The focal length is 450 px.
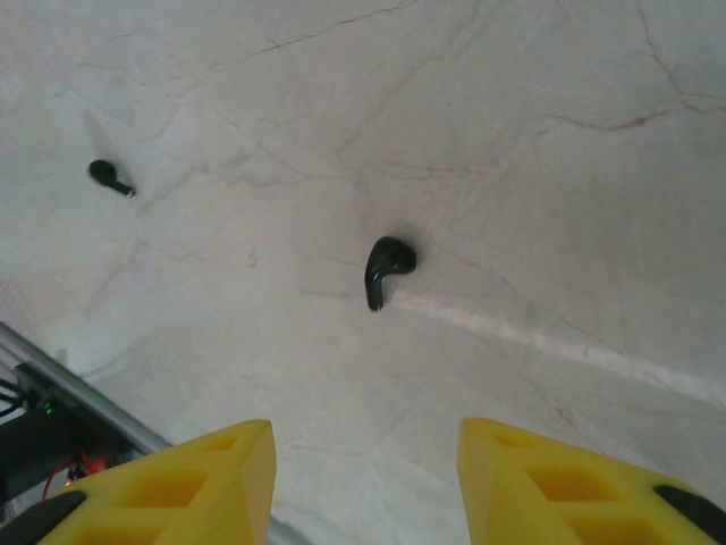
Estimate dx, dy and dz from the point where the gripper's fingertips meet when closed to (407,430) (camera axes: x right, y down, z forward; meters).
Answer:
(0.019, 0.030, 0.093)

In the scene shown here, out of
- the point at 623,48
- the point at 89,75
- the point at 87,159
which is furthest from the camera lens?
the point at 87,159

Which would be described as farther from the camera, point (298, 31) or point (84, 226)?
point (84, 226)

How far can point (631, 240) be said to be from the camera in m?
0.121

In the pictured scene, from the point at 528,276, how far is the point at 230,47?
14.8 centimetres

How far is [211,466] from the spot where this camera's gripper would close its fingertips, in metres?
0.033

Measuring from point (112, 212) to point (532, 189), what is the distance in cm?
24.7

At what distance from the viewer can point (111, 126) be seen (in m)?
0.247

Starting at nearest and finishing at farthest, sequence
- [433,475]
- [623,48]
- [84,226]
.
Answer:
[623,48] < [433,475] < [84,226]

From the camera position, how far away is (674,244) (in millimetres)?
115

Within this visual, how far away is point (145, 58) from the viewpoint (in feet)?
0.706

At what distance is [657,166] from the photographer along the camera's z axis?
113 millimetres

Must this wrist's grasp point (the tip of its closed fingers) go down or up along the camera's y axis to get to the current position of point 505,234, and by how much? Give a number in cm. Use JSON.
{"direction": "up", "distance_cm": 4.8}

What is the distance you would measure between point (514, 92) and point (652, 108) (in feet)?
0.115

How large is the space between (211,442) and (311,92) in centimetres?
13.1

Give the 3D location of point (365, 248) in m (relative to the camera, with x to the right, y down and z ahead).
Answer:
(0.003, -0.010, 0.172)

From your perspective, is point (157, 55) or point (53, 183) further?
point (53, 183)

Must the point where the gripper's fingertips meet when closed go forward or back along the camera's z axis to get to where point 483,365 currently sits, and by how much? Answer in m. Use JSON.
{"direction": "forward", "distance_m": 0.064}

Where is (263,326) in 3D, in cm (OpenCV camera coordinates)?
(-4.6, 2.6, 22.0)

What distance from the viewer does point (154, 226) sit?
0.251 m

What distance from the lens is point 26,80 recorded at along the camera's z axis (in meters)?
0.288

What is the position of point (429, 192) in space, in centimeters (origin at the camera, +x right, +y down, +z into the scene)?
(2.4, -2.8, 15.1)

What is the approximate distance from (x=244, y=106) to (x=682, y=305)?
0.171 metres

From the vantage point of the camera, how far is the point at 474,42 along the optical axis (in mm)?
129

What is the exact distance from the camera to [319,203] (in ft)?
0.587

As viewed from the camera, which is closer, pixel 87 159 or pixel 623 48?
pixel 623 48

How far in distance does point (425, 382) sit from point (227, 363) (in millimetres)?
124
